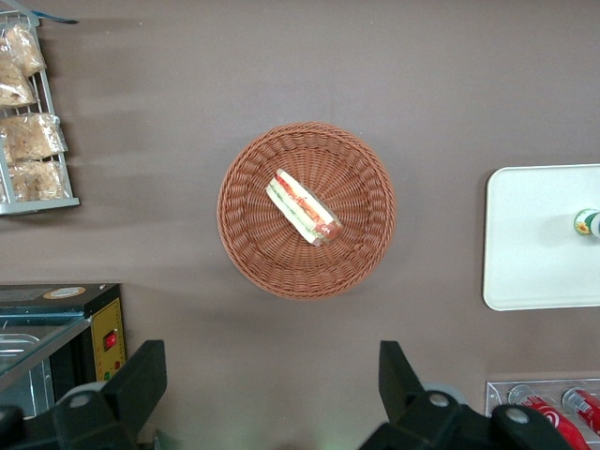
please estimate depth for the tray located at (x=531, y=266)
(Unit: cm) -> approximately 64.2 centimeters
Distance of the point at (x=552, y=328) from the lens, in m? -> approximately 0.667 meters
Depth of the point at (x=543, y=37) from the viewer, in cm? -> approximately 58.6 centimeters
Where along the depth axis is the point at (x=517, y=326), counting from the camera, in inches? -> approximately 26.1 inches
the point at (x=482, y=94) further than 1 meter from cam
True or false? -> false
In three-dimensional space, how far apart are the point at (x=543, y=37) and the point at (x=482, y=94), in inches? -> approximately 5.1 inches
